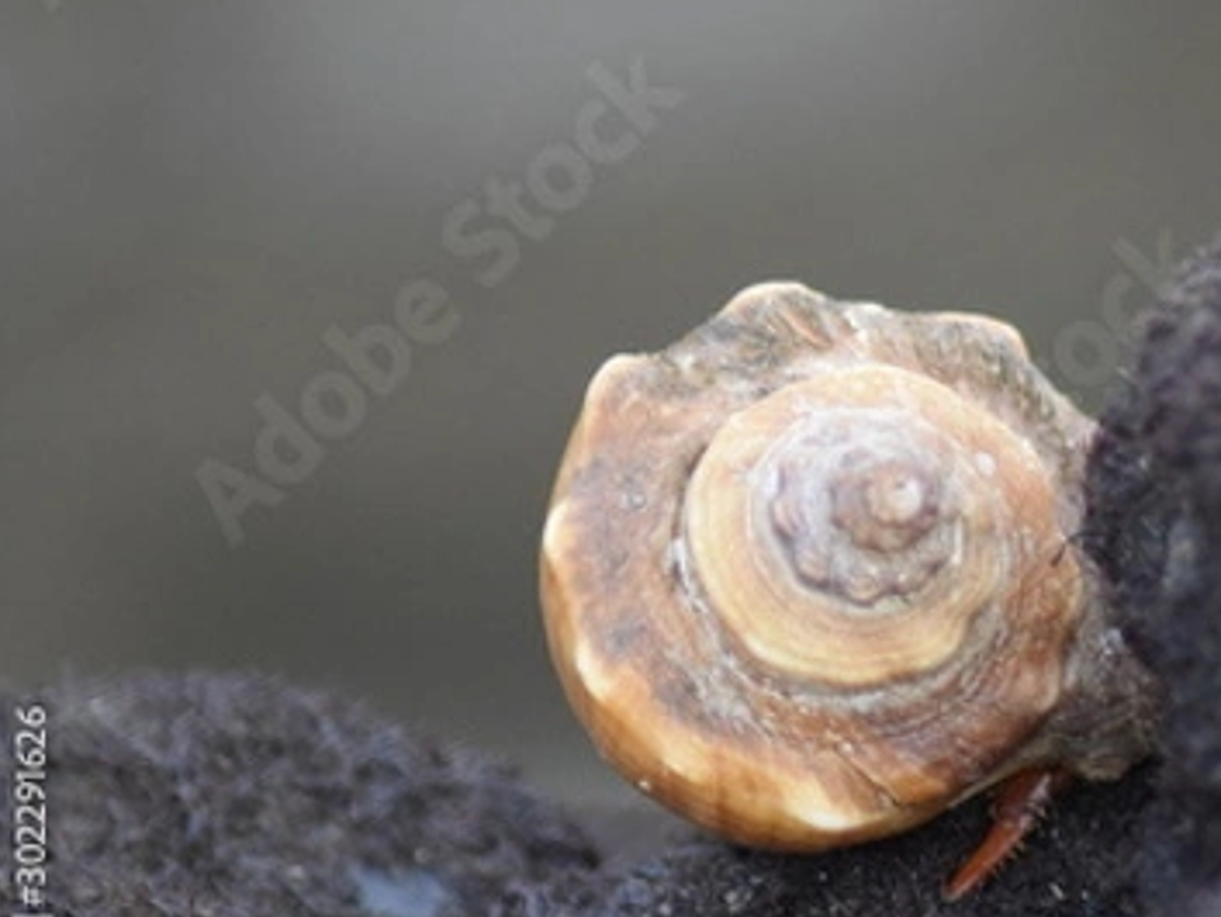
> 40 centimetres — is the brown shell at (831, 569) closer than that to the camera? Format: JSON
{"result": true}
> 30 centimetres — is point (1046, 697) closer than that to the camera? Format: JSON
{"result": true}
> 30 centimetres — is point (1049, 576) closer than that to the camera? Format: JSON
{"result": true}
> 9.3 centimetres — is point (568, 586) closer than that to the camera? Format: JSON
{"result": false}
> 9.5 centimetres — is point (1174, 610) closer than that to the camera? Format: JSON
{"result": false}
